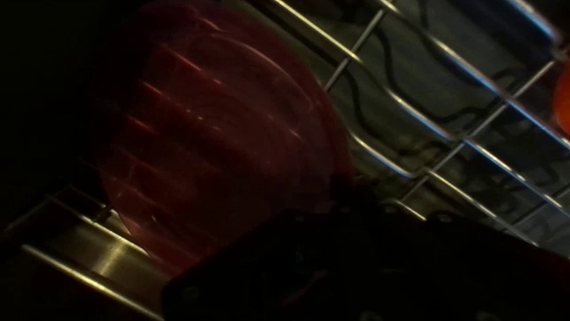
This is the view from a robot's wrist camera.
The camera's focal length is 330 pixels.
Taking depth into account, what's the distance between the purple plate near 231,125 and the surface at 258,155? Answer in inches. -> ~1.1 in
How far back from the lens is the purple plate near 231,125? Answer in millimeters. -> ~217 mm
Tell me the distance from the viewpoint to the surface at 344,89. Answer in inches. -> ~8.8 in
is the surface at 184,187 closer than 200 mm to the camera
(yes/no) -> No
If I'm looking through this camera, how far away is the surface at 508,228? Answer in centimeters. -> ~25.1 cm
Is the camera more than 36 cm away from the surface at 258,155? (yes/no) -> No
